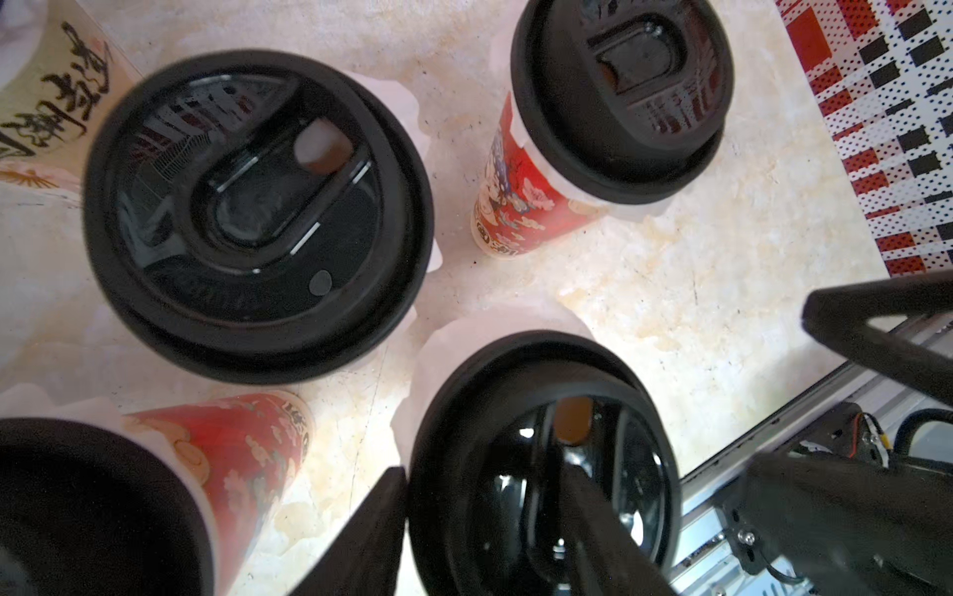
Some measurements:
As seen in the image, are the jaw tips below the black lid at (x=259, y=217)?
yes
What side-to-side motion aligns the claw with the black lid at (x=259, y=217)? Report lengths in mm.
left 57 mm
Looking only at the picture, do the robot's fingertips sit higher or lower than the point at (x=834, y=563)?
higher
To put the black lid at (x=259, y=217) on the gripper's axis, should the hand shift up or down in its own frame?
up
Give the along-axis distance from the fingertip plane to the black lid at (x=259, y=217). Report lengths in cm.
approx. 2.2 cm
